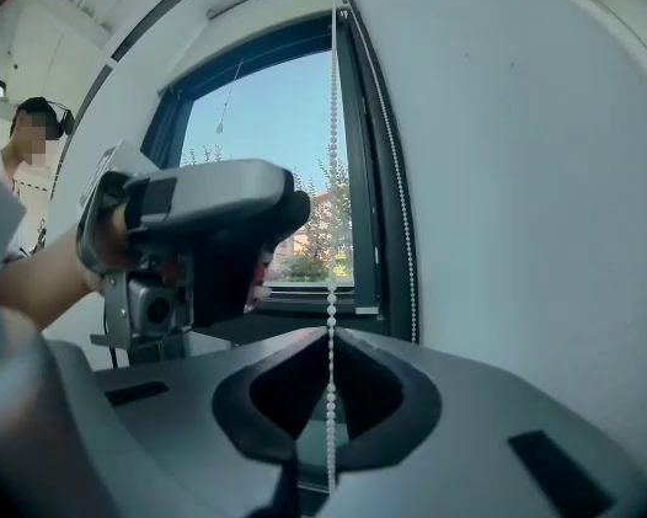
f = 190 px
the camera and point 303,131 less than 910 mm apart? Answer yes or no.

yes

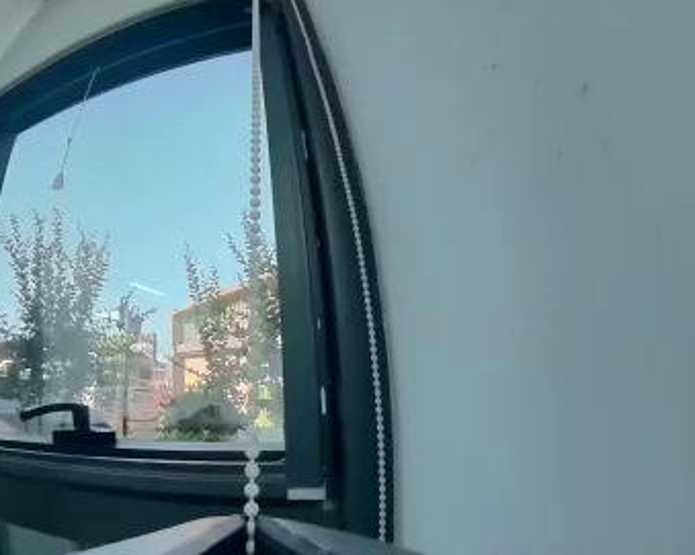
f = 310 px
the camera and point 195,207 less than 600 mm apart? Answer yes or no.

yes

